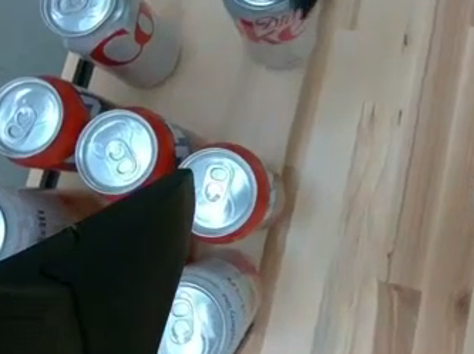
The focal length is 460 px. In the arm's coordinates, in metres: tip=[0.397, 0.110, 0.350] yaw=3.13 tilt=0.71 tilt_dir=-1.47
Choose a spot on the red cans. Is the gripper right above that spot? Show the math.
Red cans: at (124, 157)
Where the gripper would land: (341, 258)
Offset right in the picture ≈ -0.137 m
Offset up in the picture ≈ 0.054 m
Picture right, in the arm's axes = (cos(yaw), sin(yaw)) = (cos(3.13), sin(3.13)) = (-1.000, 0.012)
Picture up, in the arm's axes = (-sin(yaw), cos(yaw)) = (-0.012, -1.000)
Move = offset right × picture right + offset up × picture up = -0.137 × (-1.000, 0.012) + 0.054 × (-0.012, -1.000) = (0.136, -0.056) m
New position = tip + move = (0.397, 0.110) + (0.136, -0.056) = (0.533, 0.054) m
Distance to move = √(0.136² + (-0.056)²) = 0.147 m
Lined up (within 0.02 m)? 0.147 ≥ 0.02, so no
